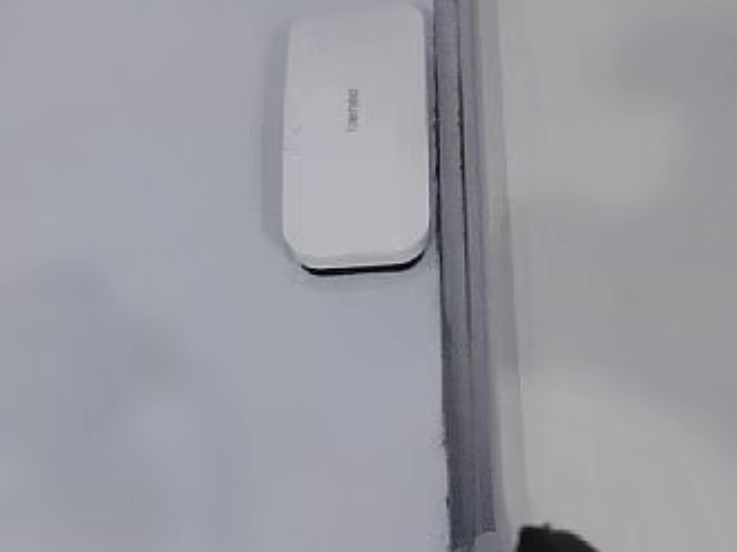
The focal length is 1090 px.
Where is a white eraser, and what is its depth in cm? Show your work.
Position in the image: (353, 108)
Edge pixels: (285, 141), (428, 136)
Size in the image = √((428 - 285)² + (141 - 136)²) = 143 px
Actual size ≈ 6.0 cm
Distance from the camera = focal length × actual size / size in the image = 1090 × 6.0 / 143 = 45.7 cm
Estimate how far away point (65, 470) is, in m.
0.457
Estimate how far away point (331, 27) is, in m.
0.496
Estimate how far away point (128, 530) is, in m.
0.439
